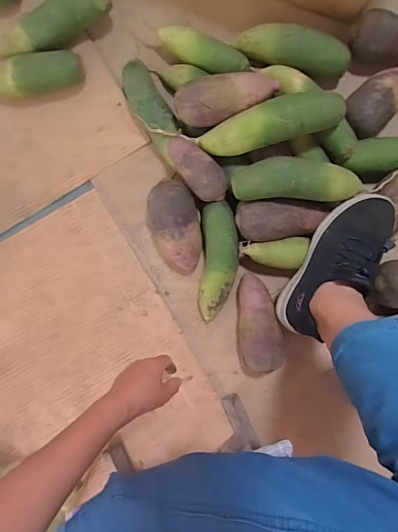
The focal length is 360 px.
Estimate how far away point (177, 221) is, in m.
0.560
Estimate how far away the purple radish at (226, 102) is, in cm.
55.0
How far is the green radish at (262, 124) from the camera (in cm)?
53.2
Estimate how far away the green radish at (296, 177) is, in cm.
54.4
